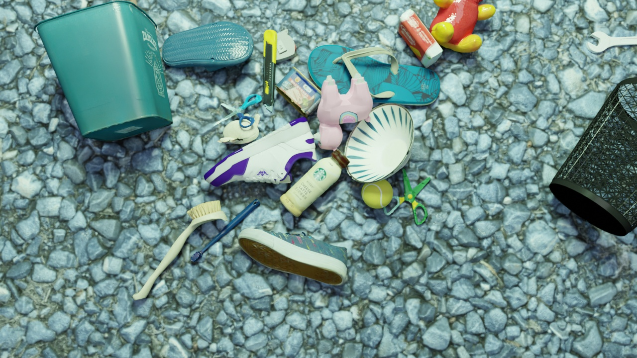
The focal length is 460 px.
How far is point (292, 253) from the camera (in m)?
0.909
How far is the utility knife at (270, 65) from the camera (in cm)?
99.2
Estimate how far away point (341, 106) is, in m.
0.912
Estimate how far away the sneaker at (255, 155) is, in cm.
95.6
